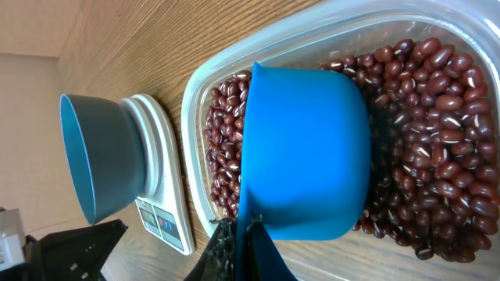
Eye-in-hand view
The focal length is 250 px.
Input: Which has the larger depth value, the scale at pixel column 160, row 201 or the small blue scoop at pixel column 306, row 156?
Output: The scale
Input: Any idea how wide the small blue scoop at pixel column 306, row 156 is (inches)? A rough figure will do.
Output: 2 in
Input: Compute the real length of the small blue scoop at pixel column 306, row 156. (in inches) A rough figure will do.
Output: 3 in
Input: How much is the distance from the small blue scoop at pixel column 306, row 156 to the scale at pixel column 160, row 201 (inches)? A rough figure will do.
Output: 12 in
